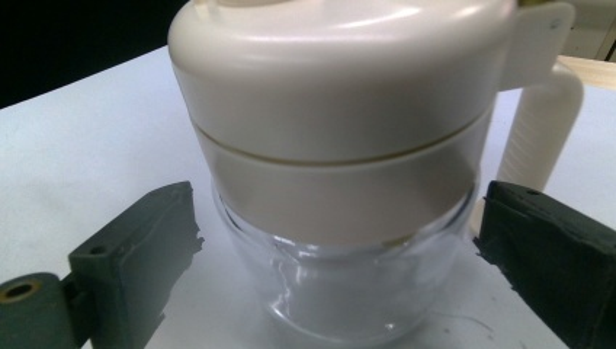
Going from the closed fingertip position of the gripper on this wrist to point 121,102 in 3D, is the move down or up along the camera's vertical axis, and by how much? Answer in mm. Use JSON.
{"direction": "up", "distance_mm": 76}

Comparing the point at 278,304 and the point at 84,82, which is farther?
the point at 84,82

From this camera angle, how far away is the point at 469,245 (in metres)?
0.145

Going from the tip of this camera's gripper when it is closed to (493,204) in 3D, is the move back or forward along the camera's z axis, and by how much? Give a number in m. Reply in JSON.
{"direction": "back", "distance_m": 0.030}

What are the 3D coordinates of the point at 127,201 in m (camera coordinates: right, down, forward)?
(-0.113, 0.017, 0.197)

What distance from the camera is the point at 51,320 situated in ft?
0.156

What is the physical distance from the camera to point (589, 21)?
1011 mm

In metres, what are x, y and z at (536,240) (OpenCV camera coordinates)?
(0.052, 0.015, 0.071)

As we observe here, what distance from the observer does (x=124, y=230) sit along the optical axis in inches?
2.47

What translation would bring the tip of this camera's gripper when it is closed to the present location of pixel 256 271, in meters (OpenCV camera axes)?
(-0.033, 0.039, 0.036)

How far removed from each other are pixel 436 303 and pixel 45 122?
0.352 meters

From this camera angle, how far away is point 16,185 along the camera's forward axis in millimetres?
223

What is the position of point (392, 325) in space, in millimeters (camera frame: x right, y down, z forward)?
(33, 58, 121)

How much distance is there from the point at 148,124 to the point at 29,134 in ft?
0.375

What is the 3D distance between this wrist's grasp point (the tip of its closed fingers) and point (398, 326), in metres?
0.060

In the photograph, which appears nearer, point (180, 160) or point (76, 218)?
point (76, 218)

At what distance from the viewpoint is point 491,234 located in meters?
0.084

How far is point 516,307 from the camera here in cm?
12.2

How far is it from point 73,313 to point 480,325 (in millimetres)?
129

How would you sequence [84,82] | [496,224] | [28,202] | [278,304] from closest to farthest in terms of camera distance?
[496,224] → [278,304] → [28,202] → [84,82]

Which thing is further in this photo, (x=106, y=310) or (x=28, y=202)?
(x=28, y=202)

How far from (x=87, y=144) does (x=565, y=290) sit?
0.301m

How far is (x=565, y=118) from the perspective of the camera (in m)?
0.097

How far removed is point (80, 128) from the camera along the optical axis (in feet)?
0.901

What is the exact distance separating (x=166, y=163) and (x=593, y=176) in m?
0.256

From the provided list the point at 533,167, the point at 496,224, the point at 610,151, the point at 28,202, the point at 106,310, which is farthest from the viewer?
the point at 28,202

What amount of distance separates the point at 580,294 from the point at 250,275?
120 mm
